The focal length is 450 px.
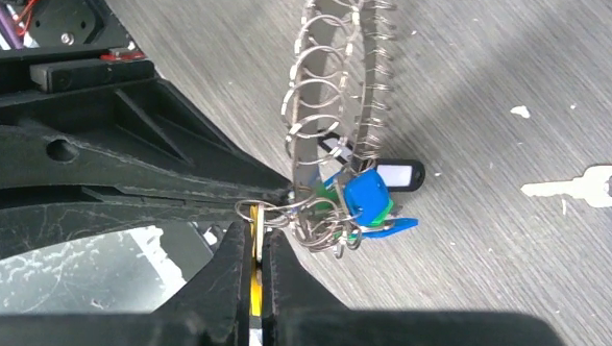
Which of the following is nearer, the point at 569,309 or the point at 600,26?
the point at 600,26

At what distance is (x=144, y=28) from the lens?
37.1cm

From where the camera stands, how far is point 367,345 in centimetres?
3.4

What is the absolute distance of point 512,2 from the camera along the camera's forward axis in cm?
28.0

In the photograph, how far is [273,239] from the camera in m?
0.125

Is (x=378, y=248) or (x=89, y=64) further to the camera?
(x=378, y=248)

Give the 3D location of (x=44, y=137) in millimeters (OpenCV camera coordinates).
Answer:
(-82, -11, 135)

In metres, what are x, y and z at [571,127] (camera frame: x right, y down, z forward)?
(0.158, -0.027, 0.282)

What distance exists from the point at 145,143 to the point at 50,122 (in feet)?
0.110

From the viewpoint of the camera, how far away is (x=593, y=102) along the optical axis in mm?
276

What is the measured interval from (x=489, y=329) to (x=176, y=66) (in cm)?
36.7

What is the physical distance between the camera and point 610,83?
0.890 feet

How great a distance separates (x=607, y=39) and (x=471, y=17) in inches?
2.89

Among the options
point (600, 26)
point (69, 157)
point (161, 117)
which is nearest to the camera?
point (69, 157)

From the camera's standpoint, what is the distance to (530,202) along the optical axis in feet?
0.975

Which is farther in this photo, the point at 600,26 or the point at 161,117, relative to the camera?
the point at 600,26

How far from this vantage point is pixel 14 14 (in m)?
0.403

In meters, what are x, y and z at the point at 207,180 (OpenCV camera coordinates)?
(-0.035, 0.003, 0.156)

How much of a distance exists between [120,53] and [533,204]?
10.16 inches

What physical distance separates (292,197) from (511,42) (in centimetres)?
19.2

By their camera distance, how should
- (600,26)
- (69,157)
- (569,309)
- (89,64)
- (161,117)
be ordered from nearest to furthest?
(69,157), (89,64), (161,117), (600,26), (569,309)

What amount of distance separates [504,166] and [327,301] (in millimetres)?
247

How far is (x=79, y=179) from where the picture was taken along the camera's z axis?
0.145 meters
